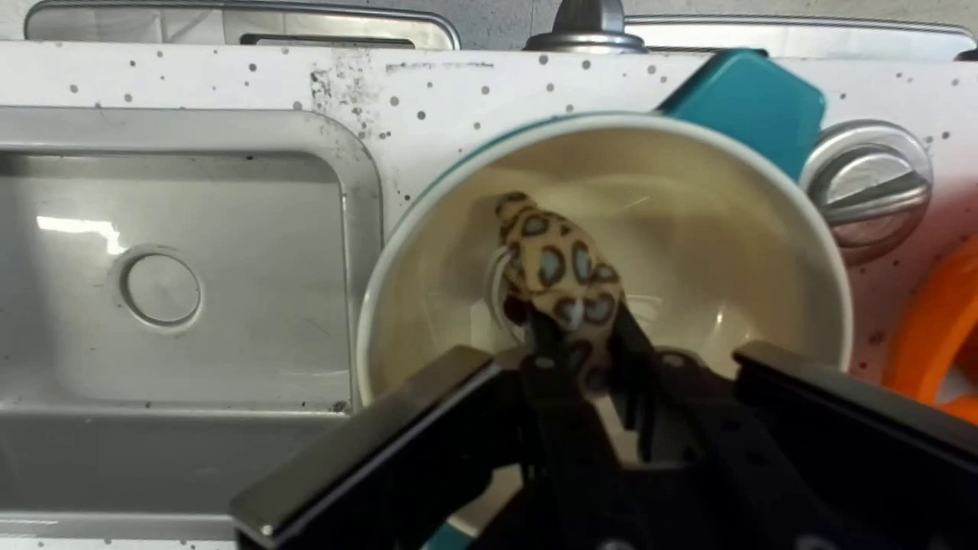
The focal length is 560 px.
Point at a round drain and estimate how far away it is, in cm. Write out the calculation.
Pixel: (161, 287)
Endpoints: (133, 262), (189, 318)
Size in pixels = sqrt((189 - 133)**2 + (318 - 262)**2) = 79 px
Physical size ~ 4.0 cm
Distance = focal length * physical size / size in pixels = 560 * 4.0 / 79 = 28.4 cm
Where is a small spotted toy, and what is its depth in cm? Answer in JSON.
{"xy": [558, 273], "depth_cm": 14.8}
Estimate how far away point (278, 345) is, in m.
0.299
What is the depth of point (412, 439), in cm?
9.7
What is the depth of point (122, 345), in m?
0.301
